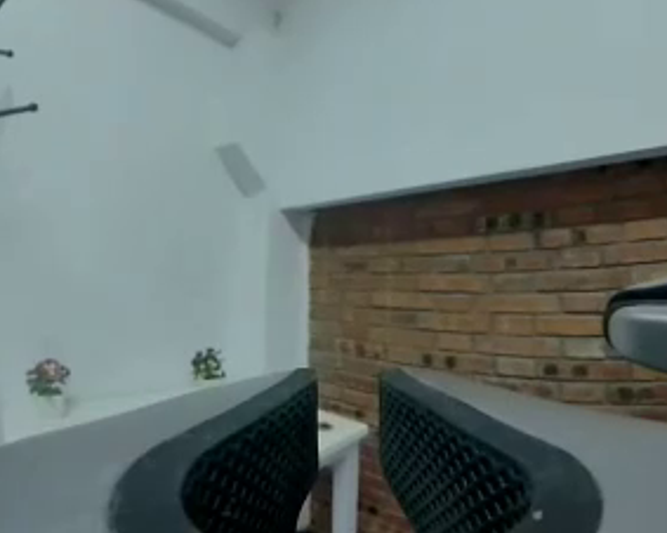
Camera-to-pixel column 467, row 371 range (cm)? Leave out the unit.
103
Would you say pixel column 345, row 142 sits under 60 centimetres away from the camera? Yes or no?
No.
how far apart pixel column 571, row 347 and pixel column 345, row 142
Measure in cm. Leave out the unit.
93
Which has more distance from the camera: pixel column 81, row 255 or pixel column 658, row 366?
pixel column 81, row 255
